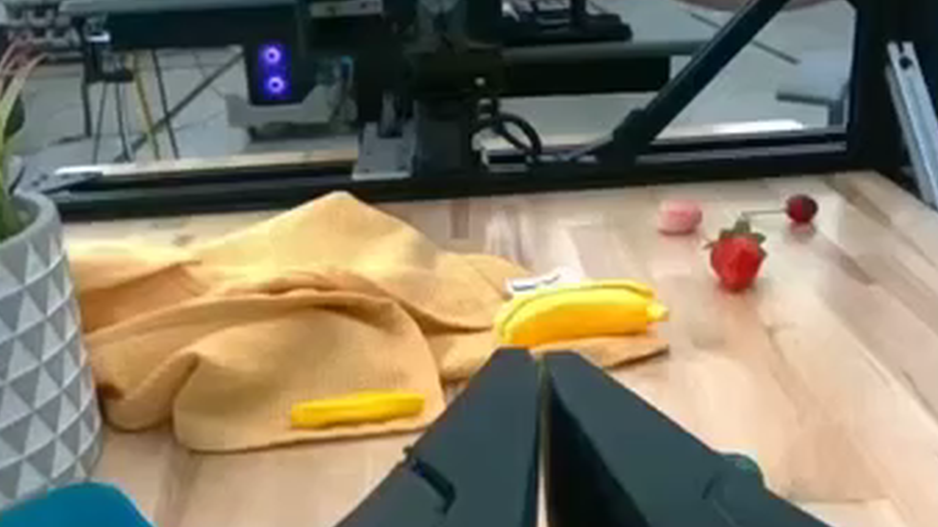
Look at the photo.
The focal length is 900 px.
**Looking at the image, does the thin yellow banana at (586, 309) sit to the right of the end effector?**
yes

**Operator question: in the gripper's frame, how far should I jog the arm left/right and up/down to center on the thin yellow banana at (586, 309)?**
You'd move 0.058 m right and 0.144 m down.

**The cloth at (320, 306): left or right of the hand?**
Should be left.

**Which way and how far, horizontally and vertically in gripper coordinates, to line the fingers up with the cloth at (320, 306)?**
It's 0.081 m left and 0.141 m down.

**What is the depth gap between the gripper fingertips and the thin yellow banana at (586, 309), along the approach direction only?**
Around 0.333 m to go.

